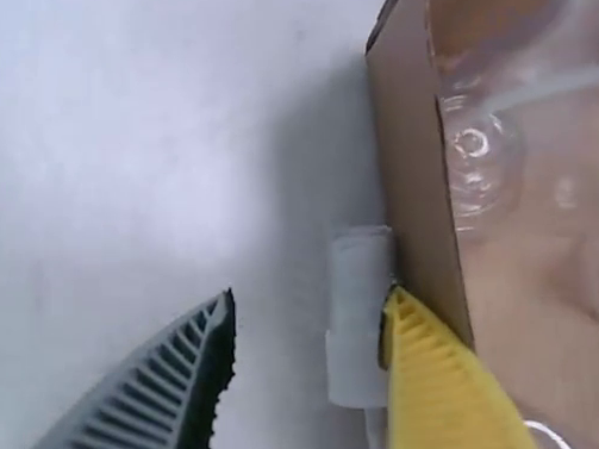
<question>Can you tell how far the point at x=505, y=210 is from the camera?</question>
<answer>Around 15.3 centimeters.</answer>
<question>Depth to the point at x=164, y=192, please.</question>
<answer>Around 14.8 centimeters.</answer>
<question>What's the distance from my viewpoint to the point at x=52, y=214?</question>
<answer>Around 14.4 centimeters.</answer>
